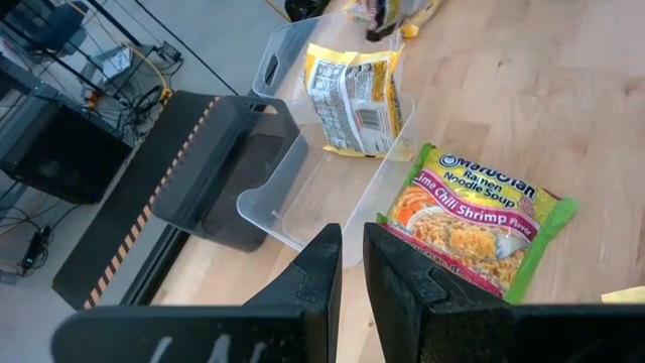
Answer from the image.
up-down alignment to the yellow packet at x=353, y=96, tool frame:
up by 2.6cm
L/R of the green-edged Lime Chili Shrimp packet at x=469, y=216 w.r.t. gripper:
right
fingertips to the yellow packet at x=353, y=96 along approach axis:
25.0cm
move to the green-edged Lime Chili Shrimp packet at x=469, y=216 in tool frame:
right by 12.2cm / down by 7.5cm / forward by 17.6cm
